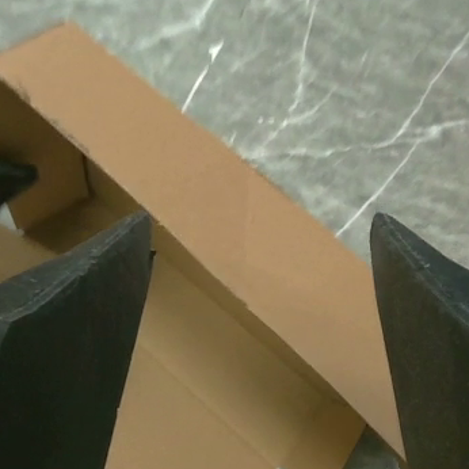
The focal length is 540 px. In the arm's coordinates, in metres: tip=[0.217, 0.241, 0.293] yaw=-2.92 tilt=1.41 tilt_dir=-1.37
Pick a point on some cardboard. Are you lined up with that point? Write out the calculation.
Cardboard: pixel (260, 347)
Going straight down, the gripper lands at: (220, 378)
Error right in the image: about 0.029 m
Error up in the image: about 0.023 m
Image right, in the arm's axes = (cos(yaw), sin(yaw)) = (cos(-2.92), sin(-2.92)) = (-0.976, -0.220)
Image up, in the arm's axes = (-sin(yaw), cos(yaw)) = (0.220, -0.976)
Move = error right * image right + error up * image up = 0.029 * (-0.976, -0.220) + 0.023 * (0.220, -0.976) = (-0.023, -0.029) m
New position = tip + move = (0.217, 0.241) + (-0.023, -0.029) = (0.194, 0.212) m
Distance to move = sqrt((-0.023)^2 + (-0.029)^2) = 0.037 m
Lined up (within 0.02 m)? 0.037 >= 0.02, so no
